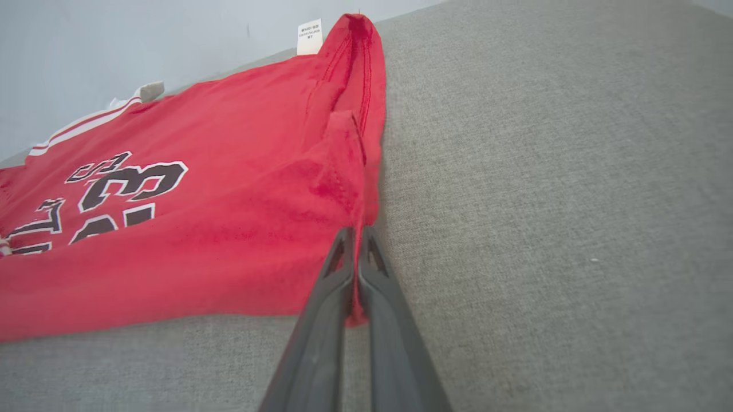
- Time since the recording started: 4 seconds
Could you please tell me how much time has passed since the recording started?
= It has been 4 seconds since the recording started.
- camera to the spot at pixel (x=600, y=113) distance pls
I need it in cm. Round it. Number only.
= 15
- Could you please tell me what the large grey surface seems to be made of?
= It seems to be covered in a woven fabric.
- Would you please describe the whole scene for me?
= A red garment with black and white lettering lies on a grey, fabric-like surface, with a pale background behind it. Two dark gripper fingers reach in from the bottom of the view and meet at the garment's edge. A small white tag with dark print sticks up near the top of the garment.
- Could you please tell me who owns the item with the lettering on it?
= Sorry, the photo can't show that.
